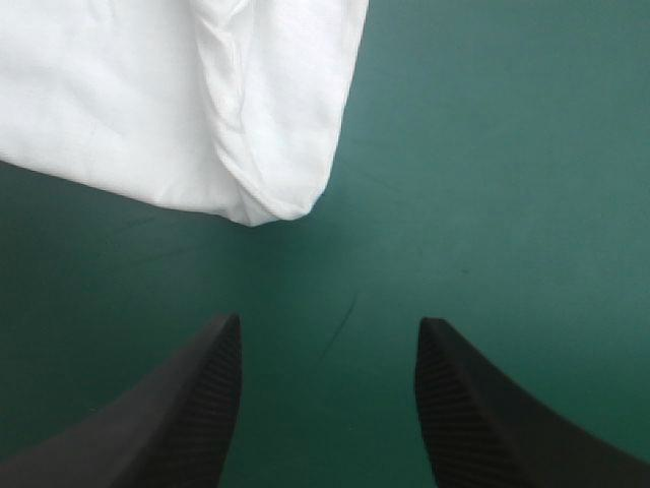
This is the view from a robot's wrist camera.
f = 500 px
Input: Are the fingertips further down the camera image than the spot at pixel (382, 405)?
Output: No.
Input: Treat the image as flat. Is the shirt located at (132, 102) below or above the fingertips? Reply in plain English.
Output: In the image, the shirt located at (132, 102) is above the fingertips.
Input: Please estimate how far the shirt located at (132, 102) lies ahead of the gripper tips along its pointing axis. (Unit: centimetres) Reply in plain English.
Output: 12.4 cm in the pointing direction.
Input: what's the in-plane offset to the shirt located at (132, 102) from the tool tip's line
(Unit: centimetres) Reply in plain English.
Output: Shift it 8.7 cm left and 4.3 cm up.
